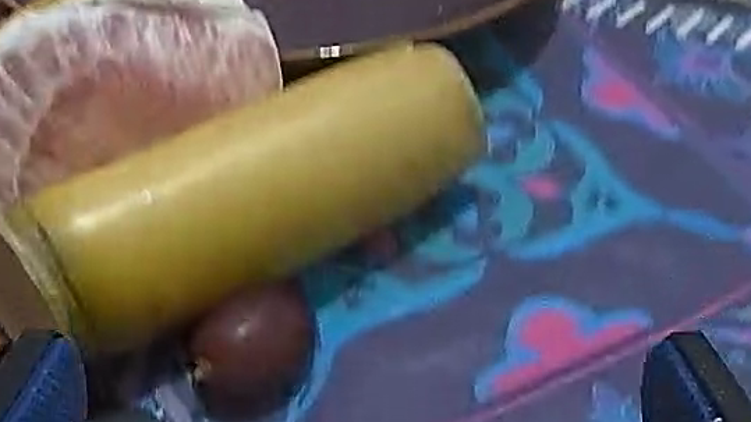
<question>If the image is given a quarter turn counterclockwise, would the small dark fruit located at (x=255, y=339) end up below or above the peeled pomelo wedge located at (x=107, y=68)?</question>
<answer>above</answer>
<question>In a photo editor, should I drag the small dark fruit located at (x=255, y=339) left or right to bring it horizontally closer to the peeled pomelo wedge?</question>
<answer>left</answer>
